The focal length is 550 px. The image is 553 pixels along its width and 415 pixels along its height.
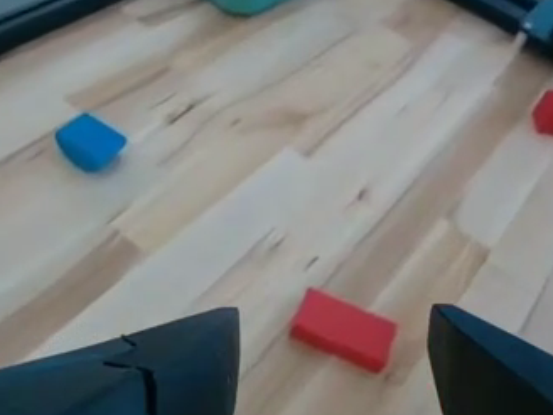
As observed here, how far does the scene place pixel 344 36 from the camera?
1.819 feet

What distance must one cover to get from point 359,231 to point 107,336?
0.619ft

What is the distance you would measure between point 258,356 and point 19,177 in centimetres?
20.8

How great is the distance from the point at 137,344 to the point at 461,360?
0.051 meters

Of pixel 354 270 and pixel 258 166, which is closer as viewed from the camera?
pixel 354 270

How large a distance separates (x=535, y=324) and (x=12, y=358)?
0.335 metres

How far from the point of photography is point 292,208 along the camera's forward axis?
403mm

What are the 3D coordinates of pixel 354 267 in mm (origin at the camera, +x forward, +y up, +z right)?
(379, -42, 55)

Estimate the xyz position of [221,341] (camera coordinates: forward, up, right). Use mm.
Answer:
(90, -22, -9)

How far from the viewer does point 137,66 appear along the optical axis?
47.4 centimetres

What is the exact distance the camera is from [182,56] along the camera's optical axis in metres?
0.494

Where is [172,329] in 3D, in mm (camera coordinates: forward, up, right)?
(90, -20, -17)

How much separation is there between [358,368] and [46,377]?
29.3 cm

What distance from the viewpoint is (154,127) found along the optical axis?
432 millimetres

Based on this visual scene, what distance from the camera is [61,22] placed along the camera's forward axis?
1.606 ft

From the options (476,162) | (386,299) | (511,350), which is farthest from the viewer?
(476,162)

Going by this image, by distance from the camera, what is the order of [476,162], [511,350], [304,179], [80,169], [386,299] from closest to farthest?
[511,350] < [386,299] < [80,169] < [304,179] < [476,162]

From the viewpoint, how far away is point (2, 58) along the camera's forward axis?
454 millimetres

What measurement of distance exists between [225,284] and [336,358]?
85 millimetres

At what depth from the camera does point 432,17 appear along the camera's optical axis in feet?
1.983

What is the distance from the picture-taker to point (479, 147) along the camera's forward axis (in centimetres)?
48.0

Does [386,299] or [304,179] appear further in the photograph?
[304,179]
